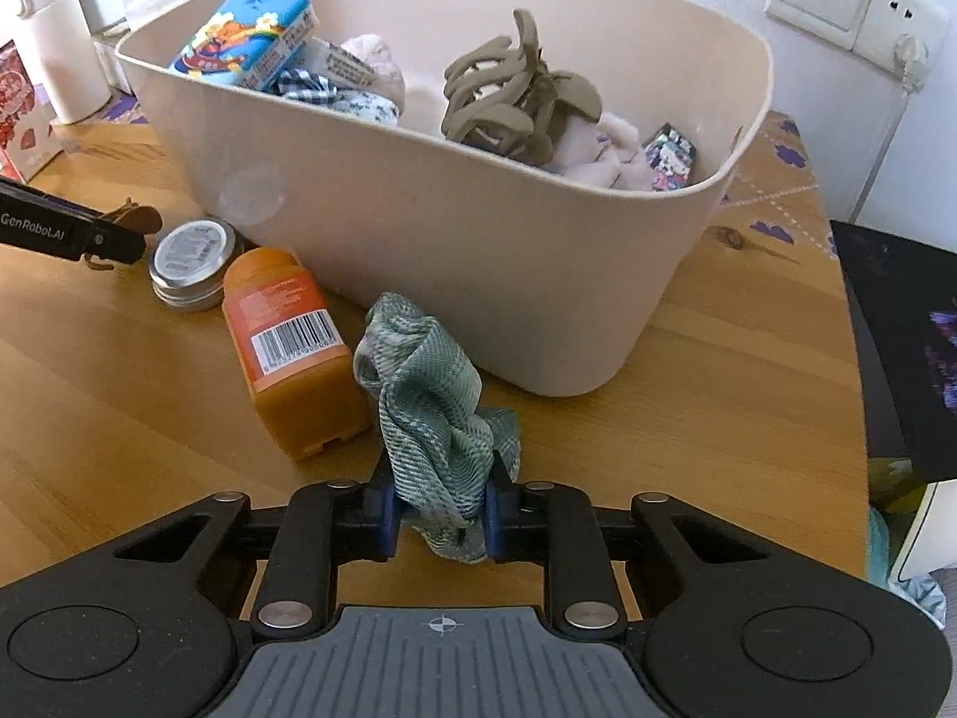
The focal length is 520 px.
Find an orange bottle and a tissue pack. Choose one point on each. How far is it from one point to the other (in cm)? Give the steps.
Orange bottle: pixel (296, 362), depth ~ 16.5 cm
Tissue pack: pixel (257, 30), depth ~ 17.9 cm
Gap in the image plane ~ 14.0 cm
Depth gap = 17.9 - 16.5 = 1.4 cm
Straight-line distance = sqrt(gap in the image plane**2 + depth gap**2) = sqrt(14.0**2 + 1.4**2) = 14.1 cm
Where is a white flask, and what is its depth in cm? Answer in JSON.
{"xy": [76, 86], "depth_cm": 37.2}
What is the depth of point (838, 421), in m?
0.198
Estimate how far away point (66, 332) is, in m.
0.243
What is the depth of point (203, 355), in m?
0.232
